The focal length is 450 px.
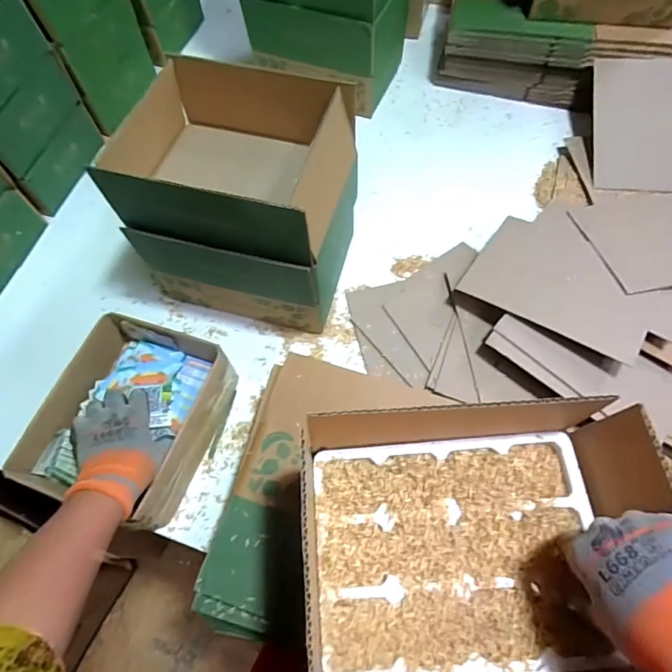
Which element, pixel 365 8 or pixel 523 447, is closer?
pixel 523 447

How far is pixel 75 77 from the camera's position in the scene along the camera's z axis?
0.738m

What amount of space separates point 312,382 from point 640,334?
429 millimetres

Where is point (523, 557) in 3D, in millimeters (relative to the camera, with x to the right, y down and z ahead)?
(159, 187, 379)

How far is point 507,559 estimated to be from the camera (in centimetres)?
37.9

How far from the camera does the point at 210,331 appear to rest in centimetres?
67.8

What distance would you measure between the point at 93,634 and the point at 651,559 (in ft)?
4.257

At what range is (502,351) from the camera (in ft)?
1.973

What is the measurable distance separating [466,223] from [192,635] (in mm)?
1182

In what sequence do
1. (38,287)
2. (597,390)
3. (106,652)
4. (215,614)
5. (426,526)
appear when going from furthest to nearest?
(106,652), (38,287), (597,390), (215,614), (426,526)

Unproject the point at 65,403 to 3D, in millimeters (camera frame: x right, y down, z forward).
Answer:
(-338, 84, 561)

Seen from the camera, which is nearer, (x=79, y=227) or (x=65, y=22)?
(x=65, y=22)

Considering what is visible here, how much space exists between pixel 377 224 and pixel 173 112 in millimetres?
349

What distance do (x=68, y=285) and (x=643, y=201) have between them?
0.993 metres

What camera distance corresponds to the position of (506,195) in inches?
31.09

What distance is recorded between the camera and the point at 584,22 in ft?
2.581

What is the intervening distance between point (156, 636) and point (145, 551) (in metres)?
0.202

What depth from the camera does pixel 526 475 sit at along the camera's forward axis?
0.406 m

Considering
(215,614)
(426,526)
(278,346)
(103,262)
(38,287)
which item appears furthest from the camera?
(103,262)

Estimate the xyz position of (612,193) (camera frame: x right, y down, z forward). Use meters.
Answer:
(0.462, -0.237, 0.748)

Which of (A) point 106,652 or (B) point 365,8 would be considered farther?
(A) point 106,652

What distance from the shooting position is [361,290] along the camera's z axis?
0.706m

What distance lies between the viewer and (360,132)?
850 millimetres
